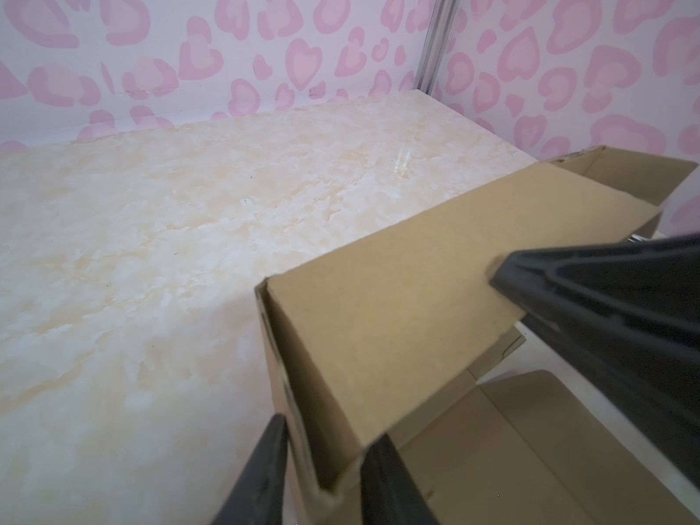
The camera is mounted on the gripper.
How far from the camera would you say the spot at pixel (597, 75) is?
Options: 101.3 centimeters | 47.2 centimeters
47.2 centimeters
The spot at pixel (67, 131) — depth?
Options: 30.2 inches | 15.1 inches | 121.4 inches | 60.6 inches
15.1 inches
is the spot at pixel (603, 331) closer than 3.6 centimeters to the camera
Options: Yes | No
No
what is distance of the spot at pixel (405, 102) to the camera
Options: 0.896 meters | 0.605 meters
0.605 meters
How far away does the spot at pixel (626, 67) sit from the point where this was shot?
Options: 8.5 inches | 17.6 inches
17.6 inches
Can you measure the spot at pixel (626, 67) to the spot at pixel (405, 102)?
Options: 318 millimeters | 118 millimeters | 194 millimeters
318 millimeters
